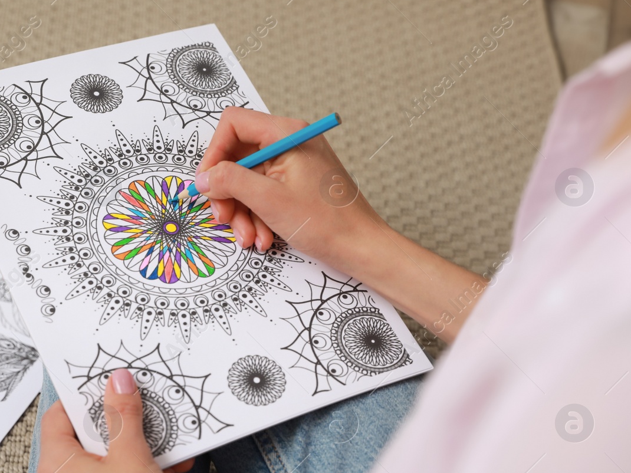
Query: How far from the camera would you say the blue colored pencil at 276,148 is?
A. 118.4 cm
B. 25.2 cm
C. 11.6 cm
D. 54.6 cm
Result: D. 54.6 cm
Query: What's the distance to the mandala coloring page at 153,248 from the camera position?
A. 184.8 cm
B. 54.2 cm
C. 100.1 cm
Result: B. 54.2 cm
